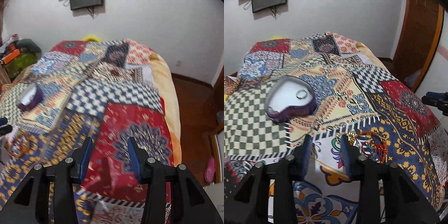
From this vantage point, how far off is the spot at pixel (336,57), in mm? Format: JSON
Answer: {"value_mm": 406}
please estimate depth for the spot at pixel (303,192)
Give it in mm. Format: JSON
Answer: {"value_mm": 93}
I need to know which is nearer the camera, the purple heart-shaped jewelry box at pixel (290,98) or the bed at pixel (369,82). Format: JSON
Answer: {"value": "purple heart-shaped jewelry box"}
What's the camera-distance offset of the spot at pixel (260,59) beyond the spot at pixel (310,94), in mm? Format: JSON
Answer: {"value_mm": 159}
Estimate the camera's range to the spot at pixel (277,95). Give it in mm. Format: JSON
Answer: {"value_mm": 195}
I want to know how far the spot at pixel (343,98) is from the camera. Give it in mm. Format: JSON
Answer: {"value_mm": 199}
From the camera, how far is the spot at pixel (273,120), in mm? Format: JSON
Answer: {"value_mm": 184}
